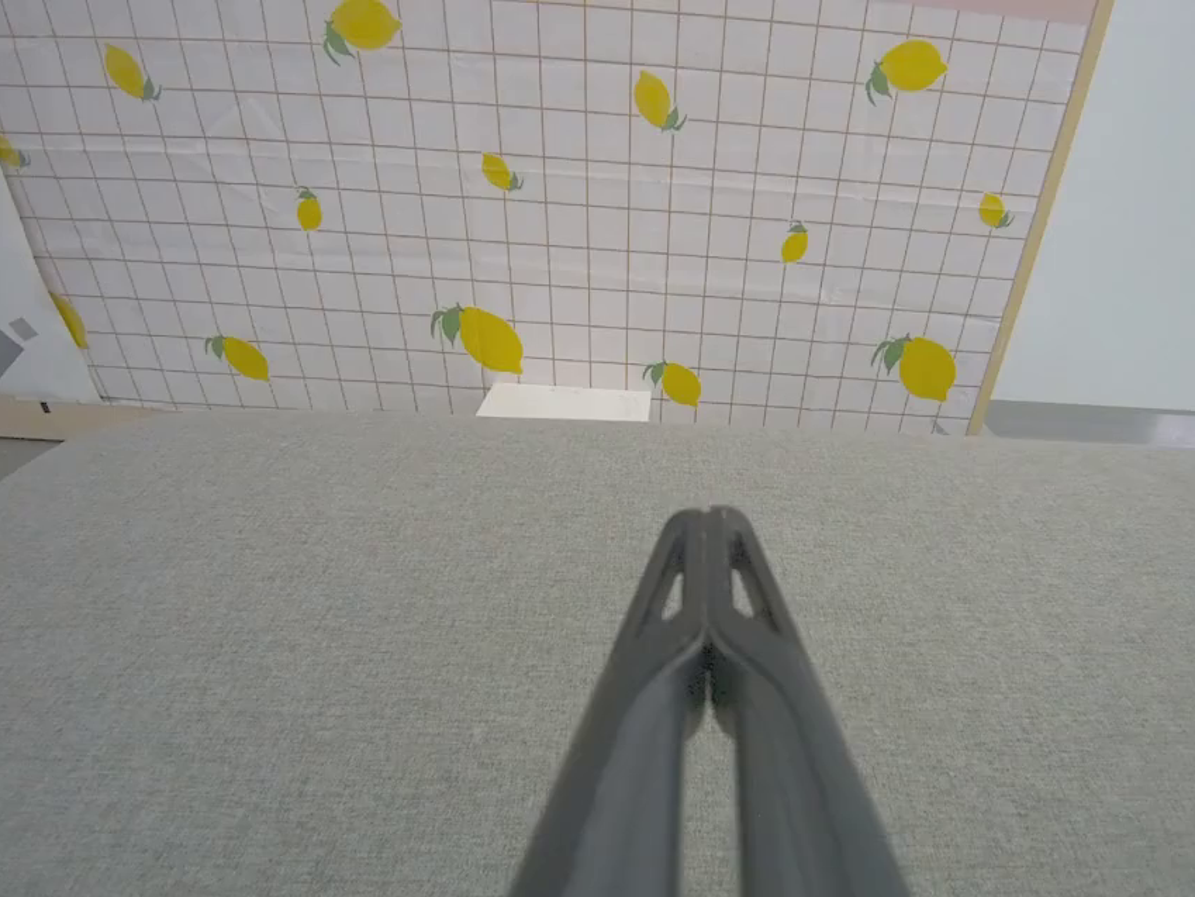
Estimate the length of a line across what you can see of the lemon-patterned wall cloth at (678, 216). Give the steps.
True size: about 124.7 cm
Opposite edges: (24, 216), (1032, 216)
Apparent size = 1032 - 24 = 1008 px
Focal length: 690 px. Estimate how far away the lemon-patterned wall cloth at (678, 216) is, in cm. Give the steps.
Distance from the camera = focal length * true size / apparent size = 690 * 124.7 / 1008 = 85.4 cm
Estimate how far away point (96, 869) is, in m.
0.184
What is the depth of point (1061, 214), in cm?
99.1
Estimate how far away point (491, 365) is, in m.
0.937
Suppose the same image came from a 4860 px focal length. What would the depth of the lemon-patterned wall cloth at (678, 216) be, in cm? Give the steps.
Distance from the camera = focal length * true size / apparent size = 4860 * 124.7 / 1008 = 601.2 cm
